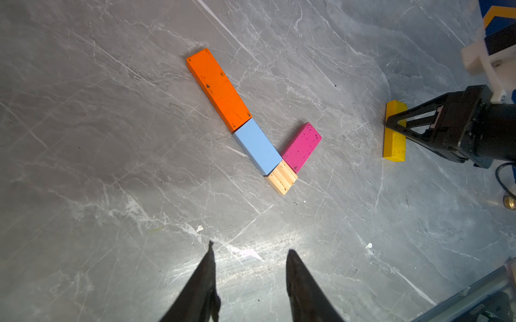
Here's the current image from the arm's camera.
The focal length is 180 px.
### What's the end-to-end length of the pink block at (x=301, y=146)? Tell me briefly.
The overall length of the pink block at (x=301, y=146) works out to 2.4in.

### Exceeds 0.8in in width: the pink block at (x=301, y=146)? Answer yes or no.
yes

### how far is it the pink block at (x=301, y=146) to the orange block at (x=219, y=89)
Tell me briefly.
The distance of the pink block at (x=301, y=146) from the orange block at (x=219, y=89) is about 4.7in.

